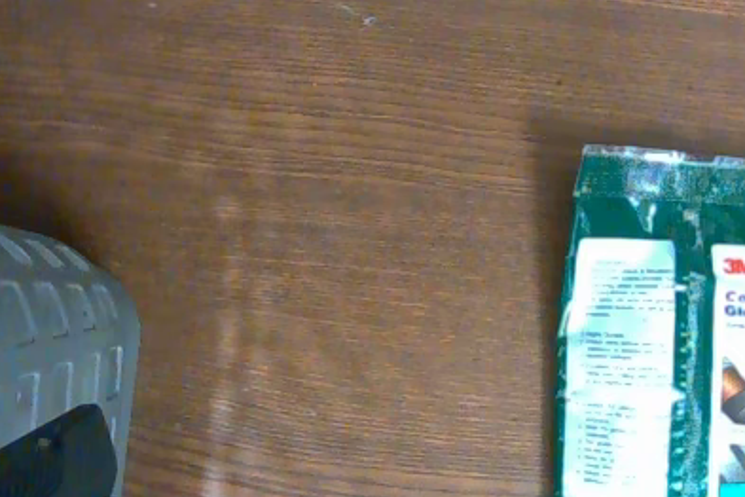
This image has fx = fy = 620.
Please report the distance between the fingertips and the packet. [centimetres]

~24.1 cm

